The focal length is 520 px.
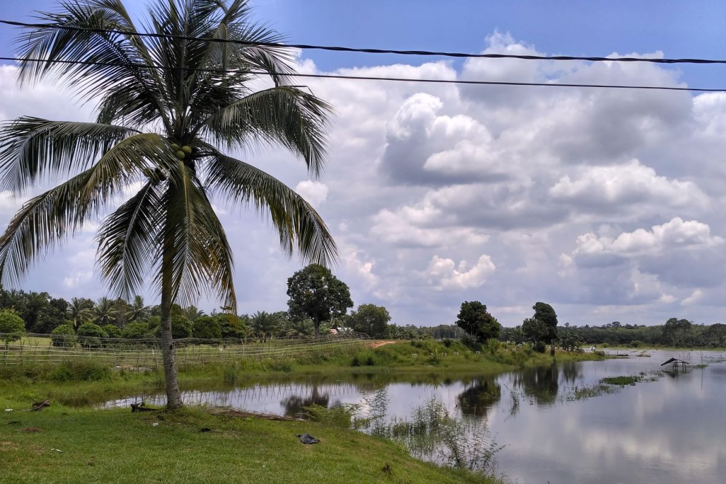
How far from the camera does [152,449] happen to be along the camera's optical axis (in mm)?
7180

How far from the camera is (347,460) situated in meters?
8.15

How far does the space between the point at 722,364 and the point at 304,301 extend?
51525 mm

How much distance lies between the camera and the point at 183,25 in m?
9.63

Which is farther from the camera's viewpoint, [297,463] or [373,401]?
[373,401]

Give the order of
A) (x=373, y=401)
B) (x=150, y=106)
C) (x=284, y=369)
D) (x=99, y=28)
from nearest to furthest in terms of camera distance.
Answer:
1. (x=99, y=28)
2. (x=150, y=106)
3. (x=373, y=401)
4. (x=284, y=369)

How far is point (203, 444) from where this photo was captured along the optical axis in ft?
25.3

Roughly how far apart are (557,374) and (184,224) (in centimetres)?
3925

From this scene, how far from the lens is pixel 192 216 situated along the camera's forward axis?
745 centimetres

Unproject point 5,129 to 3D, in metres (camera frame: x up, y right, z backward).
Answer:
(1.71, -5.40, -7.83)

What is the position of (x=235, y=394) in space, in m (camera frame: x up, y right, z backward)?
(-6.22, -5.20, -21.14)

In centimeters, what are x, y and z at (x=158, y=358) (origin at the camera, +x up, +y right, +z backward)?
(-549, -962, -2438)

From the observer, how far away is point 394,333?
66875 millimetres

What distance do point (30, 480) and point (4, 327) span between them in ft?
86.6

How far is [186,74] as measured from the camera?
9617mm

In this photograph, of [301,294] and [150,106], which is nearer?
[150,106]

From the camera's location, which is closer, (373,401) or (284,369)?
(373,401)

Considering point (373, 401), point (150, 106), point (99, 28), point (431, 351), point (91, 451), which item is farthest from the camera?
point (431, 351)

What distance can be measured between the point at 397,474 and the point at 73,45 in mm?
8697

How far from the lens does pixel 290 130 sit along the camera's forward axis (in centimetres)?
922

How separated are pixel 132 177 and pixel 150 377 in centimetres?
1709

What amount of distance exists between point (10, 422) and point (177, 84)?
6.50 metres

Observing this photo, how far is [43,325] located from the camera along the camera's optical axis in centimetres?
4659
